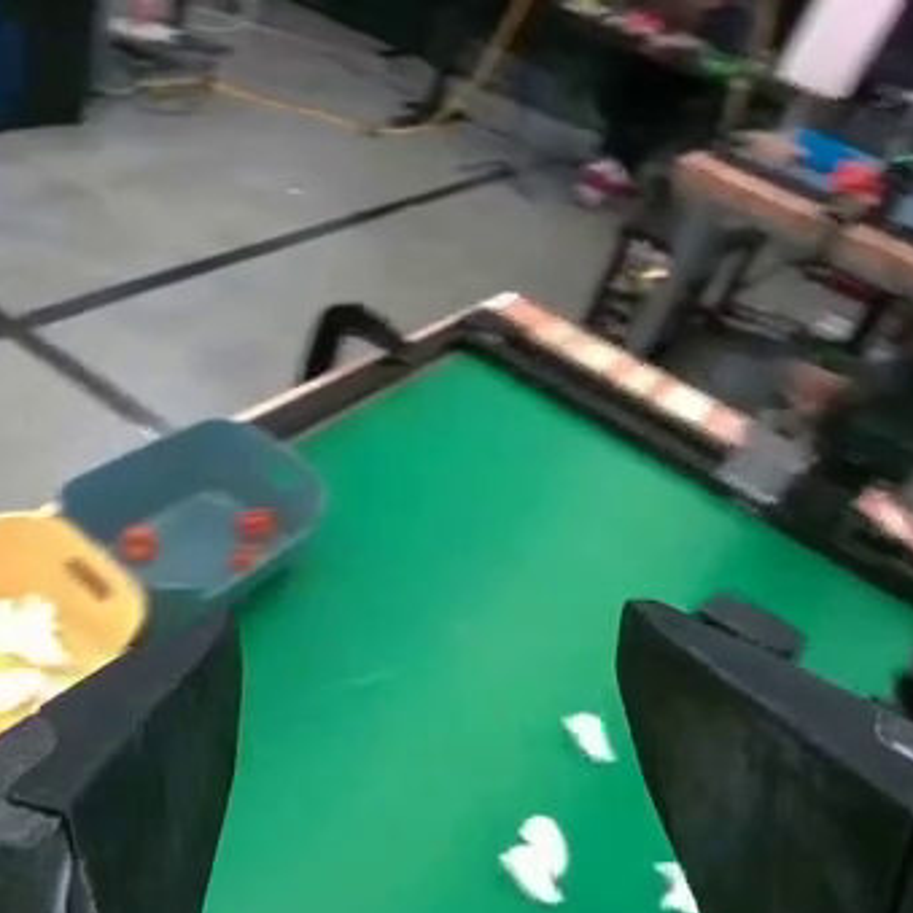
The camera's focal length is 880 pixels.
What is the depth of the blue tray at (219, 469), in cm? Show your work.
Real size ≈ 11.4 cm
Edges: (146, 445), (265, 578)
Apparent size = √((265 - 146)² + (578 - 445)²) = 178 px
Depth = focal length · real size / apparent size = 880 · 11.4 / 178 = 56.4 cm
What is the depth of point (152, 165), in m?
3.039
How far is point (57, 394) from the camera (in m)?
1.915
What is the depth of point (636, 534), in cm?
71.3
